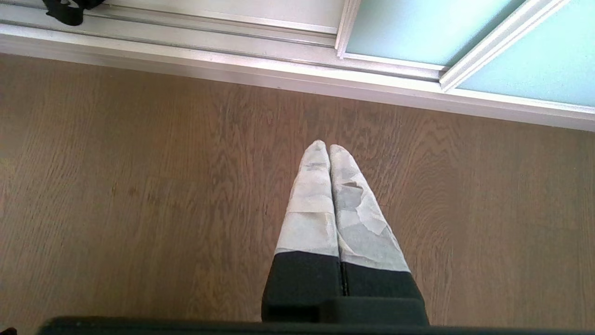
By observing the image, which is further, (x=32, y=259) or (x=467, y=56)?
(x=32, y=259)

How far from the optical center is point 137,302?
1.893ft

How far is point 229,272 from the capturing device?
0.59m

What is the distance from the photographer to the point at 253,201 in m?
0.61

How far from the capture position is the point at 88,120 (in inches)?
24.25

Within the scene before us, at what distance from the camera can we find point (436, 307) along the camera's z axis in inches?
23.78

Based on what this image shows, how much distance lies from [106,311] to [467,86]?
786 millimetres

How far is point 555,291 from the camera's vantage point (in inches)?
24.48

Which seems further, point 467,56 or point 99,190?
point 99,190

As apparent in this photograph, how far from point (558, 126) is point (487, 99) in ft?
0.74

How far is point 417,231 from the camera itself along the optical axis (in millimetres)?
617

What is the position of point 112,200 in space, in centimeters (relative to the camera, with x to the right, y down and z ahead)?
(-37.7, 6.3, 59.9)

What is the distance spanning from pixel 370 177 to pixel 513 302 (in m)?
0.40

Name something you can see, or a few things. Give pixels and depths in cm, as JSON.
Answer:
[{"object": "wooden floor", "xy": [139, 186], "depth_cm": 60.4}]

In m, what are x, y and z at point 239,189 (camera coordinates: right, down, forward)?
(-0.121, 0.041, 0.610)

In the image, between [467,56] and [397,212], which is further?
[397,212]

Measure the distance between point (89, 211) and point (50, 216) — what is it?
7.6cm

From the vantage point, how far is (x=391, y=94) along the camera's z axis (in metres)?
0.60
